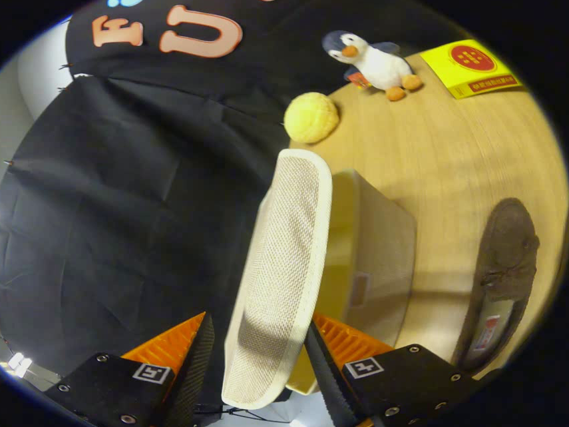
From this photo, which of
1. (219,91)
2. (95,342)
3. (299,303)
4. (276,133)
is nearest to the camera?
(299,303)

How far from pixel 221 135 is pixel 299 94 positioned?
44.3 centimetres

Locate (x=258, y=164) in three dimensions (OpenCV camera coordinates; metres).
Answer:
(-0.127, -0.286, 1.087)

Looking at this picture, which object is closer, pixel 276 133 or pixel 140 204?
pixel 140 204

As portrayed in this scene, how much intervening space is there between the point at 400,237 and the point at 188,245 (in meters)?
0.796

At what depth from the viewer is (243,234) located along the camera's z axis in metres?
0.987

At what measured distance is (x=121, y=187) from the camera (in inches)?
27.86

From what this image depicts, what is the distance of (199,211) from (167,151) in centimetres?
34.6

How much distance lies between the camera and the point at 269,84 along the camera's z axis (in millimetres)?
821

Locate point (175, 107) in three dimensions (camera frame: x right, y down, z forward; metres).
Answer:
(-0.496, -0.598, 0.838)

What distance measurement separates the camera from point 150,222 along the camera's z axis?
752 mm

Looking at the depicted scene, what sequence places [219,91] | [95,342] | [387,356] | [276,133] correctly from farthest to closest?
[276,133] > [219,91] > [95,342] > [387,356]

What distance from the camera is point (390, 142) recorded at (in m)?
0.406

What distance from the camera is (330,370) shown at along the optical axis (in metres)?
0.070

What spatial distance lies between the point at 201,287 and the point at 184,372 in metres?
0.857

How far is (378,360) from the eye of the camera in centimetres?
6.7

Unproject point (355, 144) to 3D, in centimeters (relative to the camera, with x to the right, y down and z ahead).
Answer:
(17.9, -19.6, 50.0)

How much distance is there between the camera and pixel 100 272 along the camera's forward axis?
0.589 metres

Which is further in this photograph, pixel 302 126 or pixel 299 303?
pixel 302 126

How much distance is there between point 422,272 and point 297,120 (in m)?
0.503

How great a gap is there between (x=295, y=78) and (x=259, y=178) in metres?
0.601

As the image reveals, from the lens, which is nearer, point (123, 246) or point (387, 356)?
point (387, 356)

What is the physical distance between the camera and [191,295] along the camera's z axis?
0.781 metres
